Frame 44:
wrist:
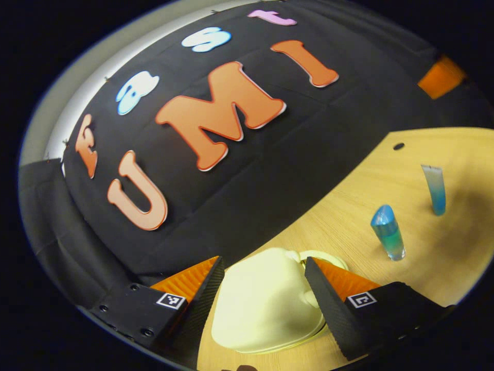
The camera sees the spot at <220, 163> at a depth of 56.1 cm.
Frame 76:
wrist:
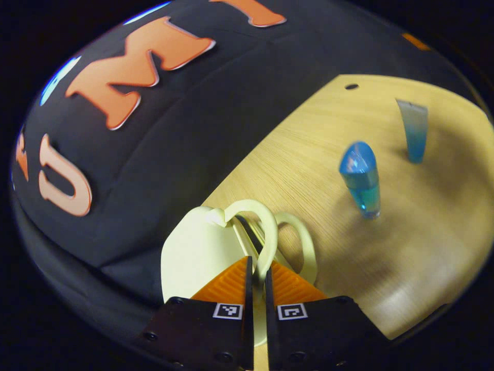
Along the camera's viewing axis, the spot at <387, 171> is 17.8 cm out.
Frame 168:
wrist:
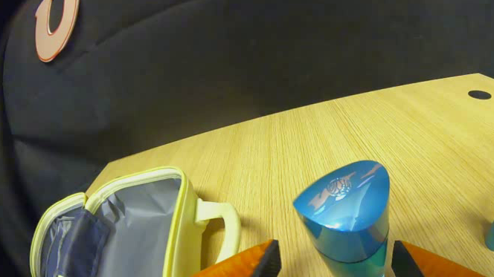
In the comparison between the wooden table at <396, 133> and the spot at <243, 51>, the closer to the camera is the wooden table at <396, 133>.
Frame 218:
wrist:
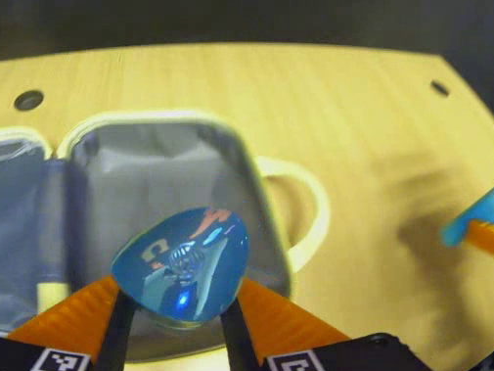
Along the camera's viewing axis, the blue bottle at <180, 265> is 10.7 cm out.
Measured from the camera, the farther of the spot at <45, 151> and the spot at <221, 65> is the spot at <221, 65>.
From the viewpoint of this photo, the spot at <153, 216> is 34.7 cm away.
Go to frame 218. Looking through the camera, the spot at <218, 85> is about 50.0 cm away.
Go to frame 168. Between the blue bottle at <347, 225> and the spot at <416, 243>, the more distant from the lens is the spot at <416, 243>.
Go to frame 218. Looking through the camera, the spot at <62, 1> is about 34.6 cm away.
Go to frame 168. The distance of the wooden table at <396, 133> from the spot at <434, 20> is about 31.6 cm.
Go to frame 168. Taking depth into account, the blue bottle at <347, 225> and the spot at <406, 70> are 49.7 cm apart.
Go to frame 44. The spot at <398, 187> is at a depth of 30.2 cm.
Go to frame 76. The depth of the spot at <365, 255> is 14.6 cm.
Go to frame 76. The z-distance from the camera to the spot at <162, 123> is 39.0 cm.
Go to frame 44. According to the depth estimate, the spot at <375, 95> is 42.2 cm from the camera.
